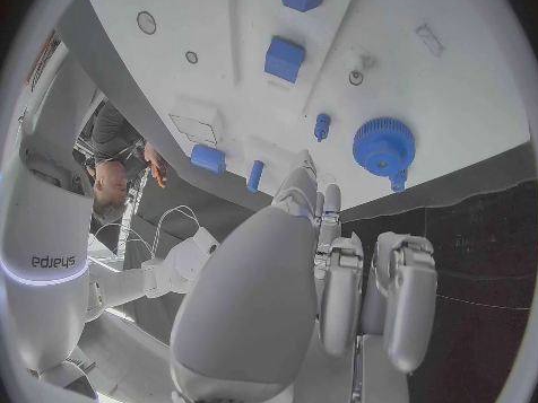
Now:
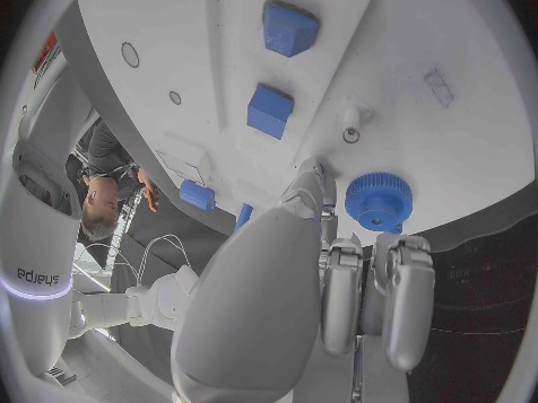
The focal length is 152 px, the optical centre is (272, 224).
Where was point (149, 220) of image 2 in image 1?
[158, 196]
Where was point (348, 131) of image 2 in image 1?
[353, 74]
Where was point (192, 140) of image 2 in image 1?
[206, 99]
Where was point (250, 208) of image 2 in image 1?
[261, 164]
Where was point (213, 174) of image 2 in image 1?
[224, 134]
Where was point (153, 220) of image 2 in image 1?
[162, 195]
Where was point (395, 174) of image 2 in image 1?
[397, 118]
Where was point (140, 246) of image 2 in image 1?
[150, 224]
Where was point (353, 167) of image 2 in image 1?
[359, 110]
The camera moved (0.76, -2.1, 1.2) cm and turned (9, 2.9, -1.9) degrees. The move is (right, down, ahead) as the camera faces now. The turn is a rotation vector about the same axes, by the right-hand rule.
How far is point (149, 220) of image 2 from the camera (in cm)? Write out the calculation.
Match in image 1: (158, 196)
Lens distortion: too large to triangulate
Depth ~ 120.7 cm
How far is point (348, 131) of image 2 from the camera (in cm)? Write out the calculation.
Match in image 1: (353, 74)
Lens distortion: too large to triangulate
Depth ~ 7.4 cm
